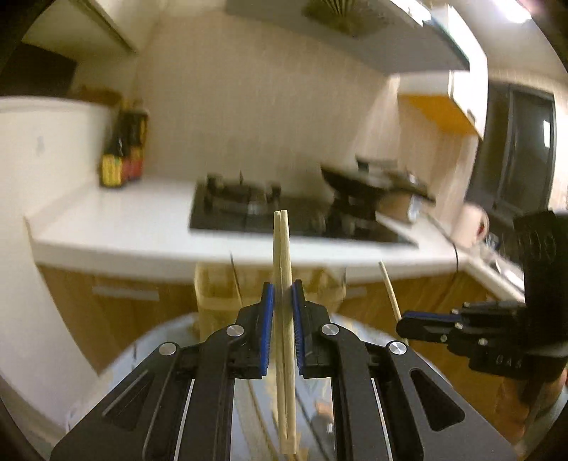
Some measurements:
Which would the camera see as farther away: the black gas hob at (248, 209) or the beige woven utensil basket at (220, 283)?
black gas hob
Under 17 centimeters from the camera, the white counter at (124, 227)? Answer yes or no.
no
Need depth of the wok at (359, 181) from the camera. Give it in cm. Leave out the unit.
64.9
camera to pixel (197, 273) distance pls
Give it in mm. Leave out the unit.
242
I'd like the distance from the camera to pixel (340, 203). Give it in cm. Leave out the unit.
77.2
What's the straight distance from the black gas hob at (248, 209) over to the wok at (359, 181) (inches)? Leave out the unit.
14.0
